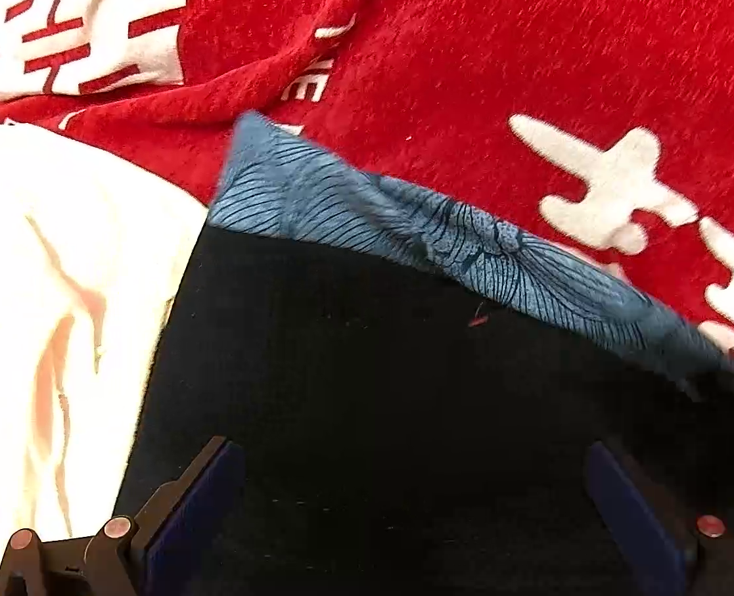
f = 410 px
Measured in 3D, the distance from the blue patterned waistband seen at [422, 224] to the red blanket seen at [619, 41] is 0.199 m.
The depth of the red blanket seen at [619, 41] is 0.191 m.
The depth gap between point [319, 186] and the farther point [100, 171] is 0.074 m.
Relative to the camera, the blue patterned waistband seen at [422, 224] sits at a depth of 0.170 m.
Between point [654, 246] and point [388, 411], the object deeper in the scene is point [654, 246].
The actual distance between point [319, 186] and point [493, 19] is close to 0.174 m.
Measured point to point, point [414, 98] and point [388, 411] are 0.216 m apart.
